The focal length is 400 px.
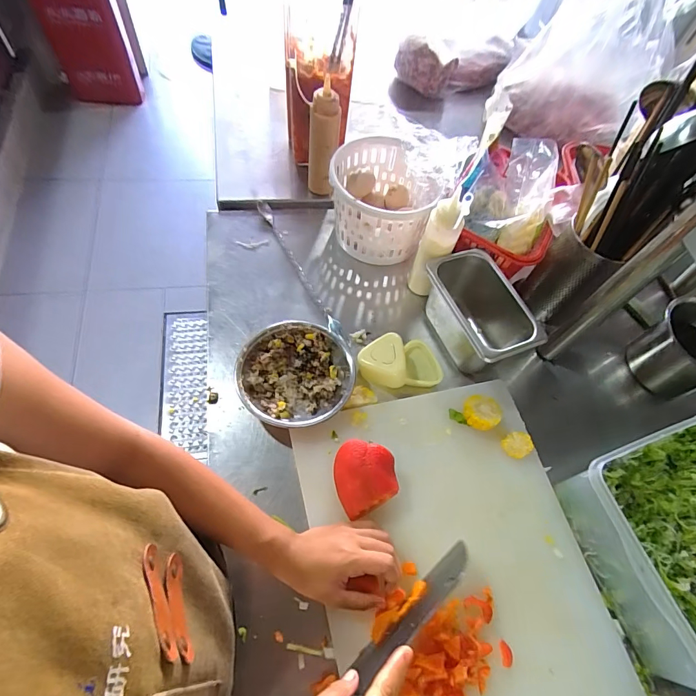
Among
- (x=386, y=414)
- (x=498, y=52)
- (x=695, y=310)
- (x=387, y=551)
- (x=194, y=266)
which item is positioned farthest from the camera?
(x=194, y=266)

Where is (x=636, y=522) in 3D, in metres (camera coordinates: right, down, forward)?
(0.363, 0.220, 0.476)

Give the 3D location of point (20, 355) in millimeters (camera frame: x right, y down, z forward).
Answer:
(-197, 6, 245)

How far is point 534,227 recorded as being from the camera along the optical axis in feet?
2.040

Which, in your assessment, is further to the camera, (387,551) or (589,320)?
(589,320)

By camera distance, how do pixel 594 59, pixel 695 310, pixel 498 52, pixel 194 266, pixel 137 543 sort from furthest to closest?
pixel 194 266, pixel 498 52, pixel 594 59, pixel 695 310, pixel 137 543

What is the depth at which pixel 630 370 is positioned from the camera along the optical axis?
644 mm

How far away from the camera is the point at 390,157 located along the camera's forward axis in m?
0.665

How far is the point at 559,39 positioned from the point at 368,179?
560 mm

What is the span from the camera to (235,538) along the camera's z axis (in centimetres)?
38.0

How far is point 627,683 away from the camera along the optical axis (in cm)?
39.7

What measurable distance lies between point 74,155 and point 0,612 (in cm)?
176.9

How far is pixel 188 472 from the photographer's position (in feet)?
1.181

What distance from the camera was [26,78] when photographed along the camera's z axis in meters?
1.467

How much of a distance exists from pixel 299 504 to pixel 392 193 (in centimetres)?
51.3

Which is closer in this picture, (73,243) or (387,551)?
(387,551)

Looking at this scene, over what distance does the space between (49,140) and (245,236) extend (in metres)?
1.326

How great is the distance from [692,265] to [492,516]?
0.587 m

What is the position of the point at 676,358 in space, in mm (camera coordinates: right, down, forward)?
(481, 17, 571)

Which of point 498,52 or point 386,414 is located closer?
point 386,414

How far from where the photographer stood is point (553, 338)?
0.595m

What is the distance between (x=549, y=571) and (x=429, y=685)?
18.6 centimetres

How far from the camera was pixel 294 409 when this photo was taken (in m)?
0.525
